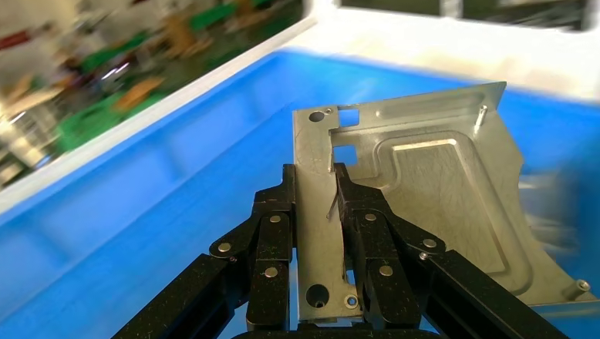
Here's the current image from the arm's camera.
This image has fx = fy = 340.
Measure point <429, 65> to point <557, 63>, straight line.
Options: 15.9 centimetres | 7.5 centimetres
15.9 centimetres
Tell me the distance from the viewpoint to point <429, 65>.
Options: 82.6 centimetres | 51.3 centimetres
51.3 centimetres
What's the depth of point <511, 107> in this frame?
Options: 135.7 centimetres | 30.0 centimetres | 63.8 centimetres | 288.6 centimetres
30.0 centimetres
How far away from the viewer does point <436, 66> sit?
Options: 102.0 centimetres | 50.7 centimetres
50.7 centimetres
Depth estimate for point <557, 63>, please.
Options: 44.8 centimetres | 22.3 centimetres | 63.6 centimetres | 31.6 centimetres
44.8 centimetres
